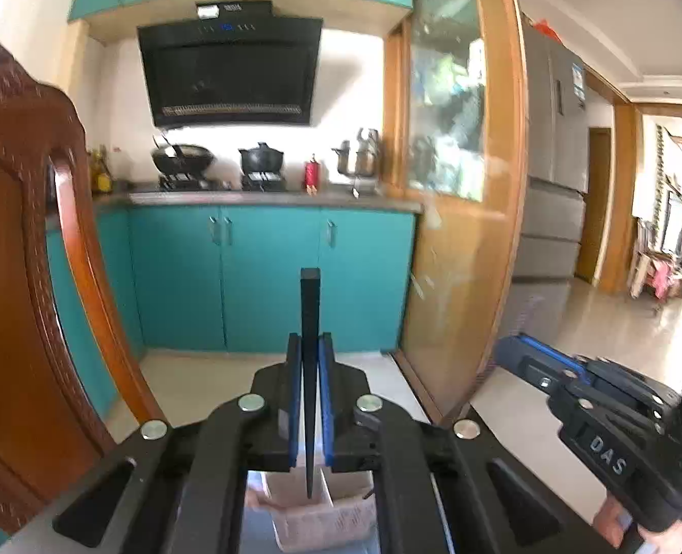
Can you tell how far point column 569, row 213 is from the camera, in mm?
1357 millimetres

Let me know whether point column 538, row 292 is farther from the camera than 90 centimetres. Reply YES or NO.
YES

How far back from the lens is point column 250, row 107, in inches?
56.0 inches

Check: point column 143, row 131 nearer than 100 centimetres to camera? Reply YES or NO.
NO

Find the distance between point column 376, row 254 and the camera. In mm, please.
1387 millimetres

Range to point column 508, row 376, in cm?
145.6 centimetres

